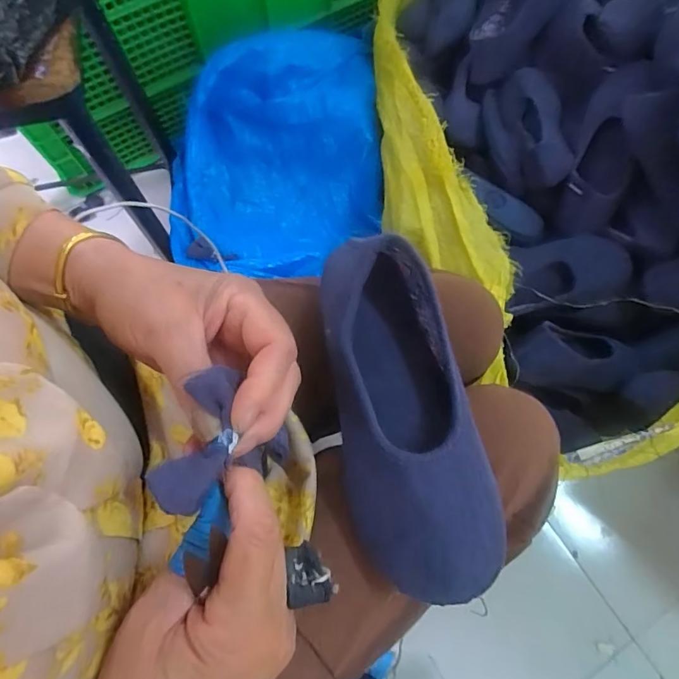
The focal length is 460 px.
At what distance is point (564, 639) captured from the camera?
0.711m

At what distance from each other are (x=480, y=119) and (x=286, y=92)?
33.8 centimetres

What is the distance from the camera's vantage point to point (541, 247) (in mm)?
694

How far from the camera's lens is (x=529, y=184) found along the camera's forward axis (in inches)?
28.91

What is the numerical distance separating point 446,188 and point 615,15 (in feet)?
1.279

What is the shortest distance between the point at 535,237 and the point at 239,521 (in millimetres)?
693

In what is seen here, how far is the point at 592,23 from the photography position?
72.1 cm

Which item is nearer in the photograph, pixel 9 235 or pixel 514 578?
pixel 9 235

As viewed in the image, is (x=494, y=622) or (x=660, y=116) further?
(x=494, y=622)

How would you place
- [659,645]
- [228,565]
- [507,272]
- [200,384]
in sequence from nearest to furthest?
1. [228,565]
2. [200,384]
3. [507,272]
4. [659,645]

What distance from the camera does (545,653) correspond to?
0.706 meters

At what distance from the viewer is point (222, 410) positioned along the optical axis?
21.4 cm

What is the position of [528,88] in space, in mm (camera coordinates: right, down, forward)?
(310, -412, 754)

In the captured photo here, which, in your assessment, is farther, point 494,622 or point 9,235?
point 494,622

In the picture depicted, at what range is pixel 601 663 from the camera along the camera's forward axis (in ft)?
2.299

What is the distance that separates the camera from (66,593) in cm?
16.7

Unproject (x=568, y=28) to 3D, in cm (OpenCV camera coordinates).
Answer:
(37.6, -51.0, 75.6)

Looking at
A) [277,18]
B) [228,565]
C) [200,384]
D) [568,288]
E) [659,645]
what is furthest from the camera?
[277,18]

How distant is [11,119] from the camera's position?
44.1 cm

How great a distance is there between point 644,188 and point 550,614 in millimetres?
662

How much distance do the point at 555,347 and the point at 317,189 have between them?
17.75 inches

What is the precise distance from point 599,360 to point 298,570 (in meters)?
0.588

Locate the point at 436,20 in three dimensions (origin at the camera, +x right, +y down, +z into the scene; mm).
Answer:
(193, -634, 915)
